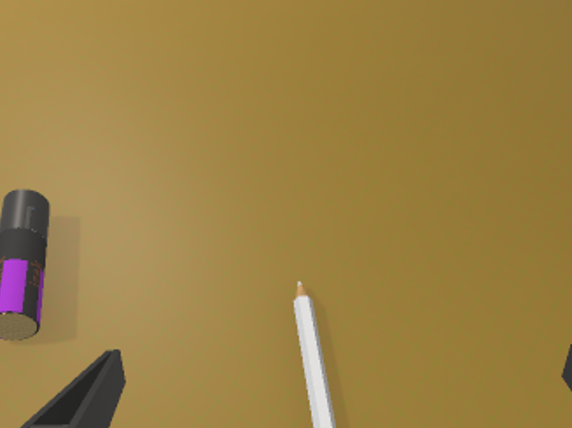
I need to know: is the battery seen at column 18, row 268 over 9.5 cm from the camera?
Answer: yes
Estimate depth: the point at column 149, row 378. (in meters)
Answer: 0.186
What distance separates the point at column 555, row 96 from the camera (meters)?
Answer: 0.324
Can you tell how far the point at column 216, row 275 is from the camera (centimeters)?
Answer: 22.1
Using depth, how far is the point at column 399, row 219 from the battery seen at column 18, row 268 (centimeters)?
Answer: 16.2
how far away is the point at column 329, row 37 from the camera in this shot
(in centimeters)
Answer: 36.7
